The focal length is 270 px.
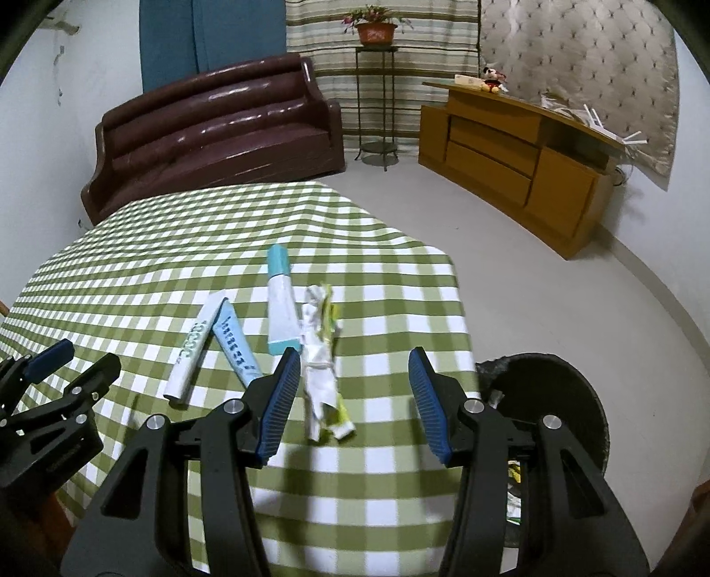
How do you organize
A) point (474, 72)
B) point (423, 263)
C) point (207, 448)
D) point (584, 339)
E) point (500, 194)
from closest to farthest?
point (207, 448) → point (423, 263) → point (584, 339) → point (500, 194) → point (474, 72)

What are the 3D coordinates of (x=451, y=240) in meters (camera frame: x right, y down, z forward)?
(0.451, -0.222, 1.226)

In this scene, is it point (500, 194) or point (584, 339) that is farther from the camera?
point (500, 194)

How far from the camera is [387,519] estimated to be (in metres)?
0.091

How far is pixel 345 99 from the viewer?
179.0 cm

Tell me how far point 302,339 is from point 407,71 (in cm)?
224.5

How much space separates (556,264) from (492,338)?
64.4cm

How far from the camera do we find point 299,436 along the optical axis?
0.415 feet

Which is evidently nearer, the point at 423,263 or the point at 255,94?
the point at 423,263

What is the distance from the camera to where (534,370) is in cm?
26.2

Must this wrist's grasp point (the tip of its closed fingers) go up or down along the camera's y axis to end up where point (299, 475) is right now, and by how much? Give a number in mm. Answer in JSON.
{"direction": "down", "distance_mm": 56}

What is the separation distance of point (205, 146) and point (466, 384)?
83.46 inches

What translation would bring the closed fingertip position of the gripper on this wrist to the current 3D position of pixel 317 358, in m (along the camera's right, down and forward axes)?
(-0.021, 0.001, 0.013)

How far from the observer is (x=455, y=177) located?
1.647 metres

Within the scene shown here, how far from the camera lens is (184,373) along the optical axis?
0.140 meters

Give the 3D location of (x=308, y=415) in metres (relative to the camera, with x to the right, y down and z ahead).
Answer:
(-0.025, 0.069, 0.136)

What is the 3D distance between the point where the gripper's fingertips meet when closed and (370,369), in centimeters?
2.6

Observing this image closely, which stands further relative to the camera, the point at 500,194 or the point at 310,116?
the point at 310,116

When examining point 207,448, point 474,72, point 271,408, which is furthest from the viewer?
point 474,72

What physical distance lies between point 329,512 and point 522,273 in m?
1.227

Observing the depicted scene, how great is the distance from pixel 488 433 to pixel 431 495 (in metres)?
0.066

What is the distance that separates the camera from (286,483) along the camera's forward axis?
0.107 metres

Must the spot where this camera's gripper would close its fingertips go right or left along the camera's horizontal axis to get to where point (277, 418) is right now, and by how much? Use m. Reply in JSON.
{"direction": "left", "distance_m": 0.026}

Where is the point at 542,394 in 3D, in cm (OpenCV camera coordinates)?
(23.4, 13.4, 26.7)

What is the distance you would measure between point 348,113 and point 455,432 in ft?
7.313

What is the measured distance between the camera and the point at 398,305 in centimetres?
18.3

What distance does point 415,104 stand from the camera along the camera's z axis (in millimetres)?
1748
